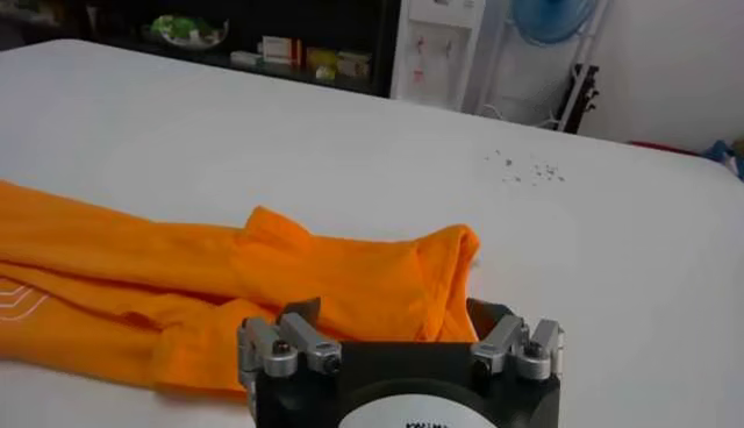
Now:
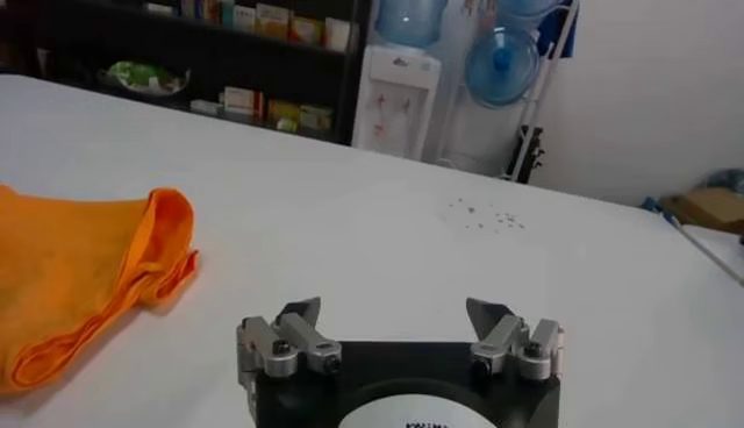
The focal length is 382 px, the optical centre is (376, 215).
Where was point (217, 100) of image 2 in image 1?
[256, 51]
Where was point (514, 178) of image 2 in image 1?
[563, 123]
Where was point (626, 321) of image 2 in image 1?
[663, 278]
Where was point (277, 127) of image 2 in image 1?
[314, 77]
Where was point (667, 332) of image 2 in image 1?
[709, 289]
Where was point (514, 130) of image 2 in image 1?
[566, 70]
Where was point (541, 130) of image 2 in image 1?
[596, 69]
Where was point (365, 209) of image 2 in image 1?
[400, 164]
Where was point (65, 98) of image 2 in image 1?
[115, 60]
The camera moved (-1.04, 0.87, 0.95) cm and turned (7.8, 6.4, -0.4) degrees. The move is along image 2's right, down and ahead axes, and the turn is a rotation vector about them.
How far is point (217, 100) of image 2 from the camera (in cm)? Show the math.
In image 1: (256, 51)
Lens distortion: small
Corrected for the turn = (256, 51) rotated by (-7.8, -6.4, 0.4) degrees = (215, 103)
Parallax in y = 103 - 100 = 3 px, too small to triangulate
Depth ≈ 191.8 cm
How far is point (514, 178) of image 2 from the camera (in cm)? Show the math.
In image 1: (563, 123)
Lens distortion: small
Corrected for the turn = (563, 123) rotated by (-7.8, -6.4, 0.4) degrees = (510, 181)
Parallax in x = 510 - 514 = -4 px, too small to triangulate
Depth ≈ 160.0 cm
